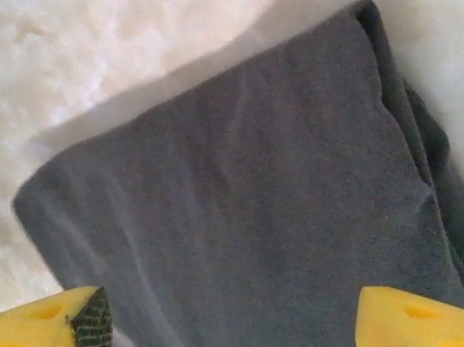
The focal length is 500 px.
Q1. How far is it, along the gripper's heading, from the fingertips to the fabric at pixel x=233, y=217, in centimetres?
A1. 11.8

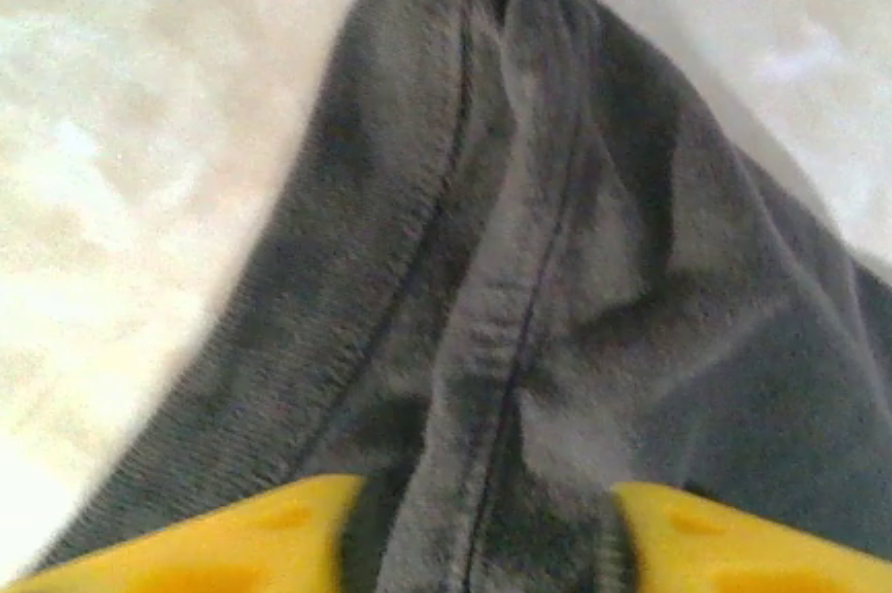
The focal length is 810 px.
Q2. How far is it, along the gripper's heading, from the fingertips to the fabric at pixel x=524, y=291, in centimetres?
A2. 3.3

